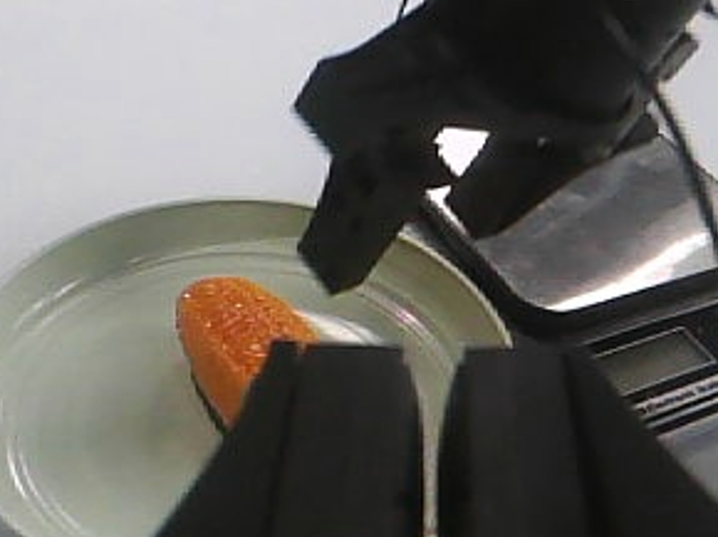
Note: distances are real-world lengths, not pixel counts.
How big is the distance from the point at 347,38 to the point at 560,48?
394 millimetres

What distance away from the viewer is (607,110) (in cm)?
33.8

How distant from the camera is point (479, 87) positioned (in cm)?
32.7

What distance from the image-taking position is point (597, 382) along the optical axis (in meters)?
0.106

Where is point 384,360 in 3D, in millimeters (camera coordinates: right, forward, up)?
(2, 110, -8)

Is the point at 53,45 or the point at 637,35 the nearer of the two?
the point at 637,35

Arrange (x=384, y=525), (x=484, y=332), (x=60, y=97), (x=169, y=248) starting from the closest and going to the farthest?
(x=384, y=525), (x=484, y=332), (x=169, y=248), (x=60, y=97)

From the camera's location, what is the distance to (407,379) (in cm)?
10.9

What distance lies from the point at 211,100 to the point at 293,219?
5.69 inches

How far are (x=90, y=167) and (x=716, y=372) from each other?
0.299 m

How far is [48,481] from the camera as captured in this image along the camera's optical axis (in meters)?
0.418

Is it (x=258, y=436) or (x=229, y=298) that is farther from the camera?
(x=229, y=298)

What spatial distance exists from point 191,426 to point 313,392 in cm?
34.4

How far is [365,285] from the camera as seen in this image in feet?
1.660

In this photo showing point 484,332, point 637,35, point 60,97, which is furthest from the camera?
point 60,97

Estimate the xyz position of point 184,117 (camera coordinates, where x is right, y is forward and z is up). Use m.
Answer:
(-0.089, 0.620, 0.077)

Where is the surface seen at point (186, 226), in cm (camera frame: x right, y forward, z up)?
(-7.1, 51.0, 1.8)

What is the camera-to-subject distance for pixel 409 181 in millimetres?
360

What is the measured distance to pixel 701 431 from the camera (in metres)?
0.456

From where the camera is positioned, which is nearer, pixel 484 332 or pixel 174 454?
pixel 174 454

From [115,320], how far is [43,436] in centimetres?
6.1

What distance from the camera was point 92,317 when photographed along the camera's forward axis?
0.477 metres

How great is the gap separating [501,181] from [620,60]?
74 millimetres
